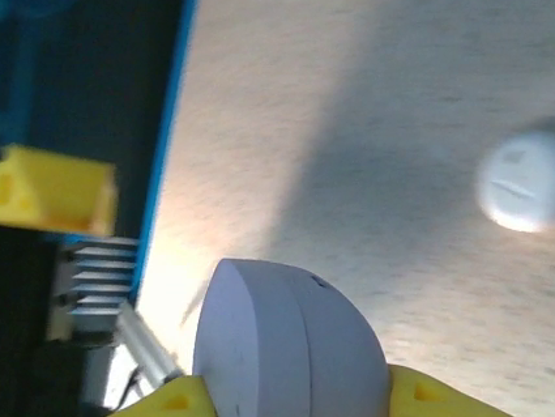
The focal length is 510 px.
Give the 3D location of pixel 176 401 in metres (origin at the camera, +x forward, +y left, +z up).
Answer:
(0.082, 0.016, -0.031)

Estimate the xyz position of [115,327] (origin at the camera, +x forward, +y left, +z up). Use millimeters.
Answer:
(784, 247, -182)

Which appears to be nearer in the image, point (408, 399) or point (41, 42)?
point (408, 399)

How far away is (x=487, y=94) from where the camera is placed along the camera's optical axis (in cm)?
28.6

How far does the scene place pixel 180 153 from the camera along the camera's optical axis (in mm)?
658

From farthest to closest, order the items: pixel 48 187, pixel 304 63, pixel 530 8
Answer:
1. pixel 304 63
2. pixel 530 8
3. pixel 48 187

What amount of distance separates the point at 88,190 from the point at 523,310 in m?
0.212

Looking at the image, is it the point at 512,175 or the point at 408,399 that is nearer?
the point at 408,399

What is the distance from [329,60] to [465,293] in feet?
0.730

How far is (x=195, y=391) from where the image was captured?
84mm

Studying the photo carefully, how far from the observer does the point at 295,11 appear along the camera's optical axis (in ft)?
1.537

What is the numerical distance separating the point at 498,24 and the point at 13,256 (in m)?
0.277

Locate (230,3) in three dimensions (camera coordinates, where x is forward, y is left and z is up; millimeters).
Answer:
(587, 53, 234)

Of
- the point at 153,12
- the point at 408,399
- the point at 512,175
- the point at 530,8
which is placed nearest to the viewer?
the point at 408,399

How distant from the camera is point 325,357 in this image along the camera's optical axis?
0.253 ft

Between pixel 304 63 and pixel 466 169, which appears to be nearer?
pixel 466 169

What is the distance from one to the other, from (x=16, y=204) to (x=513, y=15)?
265 millimetres

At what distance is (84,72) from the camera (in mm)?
691

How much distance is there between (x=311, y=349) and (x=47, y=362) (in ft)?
0.593

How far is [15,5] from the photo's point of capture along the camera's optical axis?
634 mm

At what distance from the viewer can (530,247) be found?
25.4 cm

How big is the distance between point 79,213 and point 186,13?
629mm

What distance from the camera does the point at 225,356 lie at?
0.275 feet
